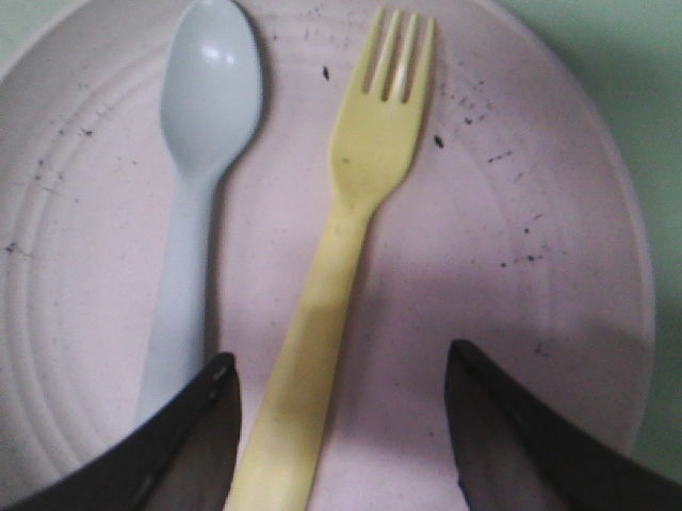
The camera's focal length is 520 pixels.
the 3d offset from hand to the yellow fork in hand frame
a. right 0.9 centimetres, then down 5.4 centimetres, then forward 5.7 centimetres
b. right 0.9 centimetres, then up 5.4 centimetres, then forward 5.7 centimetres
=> b. right 0.9 centimetres, then up 5.4 centimetres, then forward 5.7 centimetres
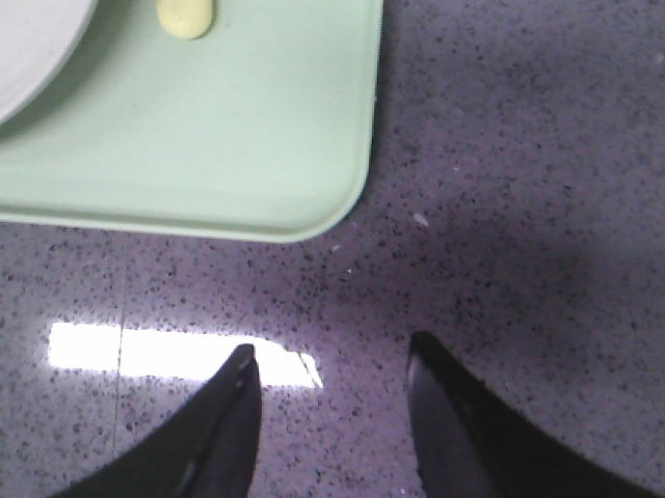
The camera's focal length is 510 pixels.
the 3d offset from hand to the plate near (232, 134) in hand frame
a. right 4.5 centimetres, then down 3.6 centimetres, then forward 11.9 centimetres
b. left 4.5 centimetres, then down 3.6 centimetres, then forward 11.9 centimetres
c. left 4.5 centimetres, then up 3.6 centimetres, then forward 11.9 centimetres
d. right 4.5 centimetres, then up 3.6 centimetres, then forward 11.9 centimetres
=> c. left 4.5 centimetres, then up 3.6 centimetres, then forward 11.9 centimetres
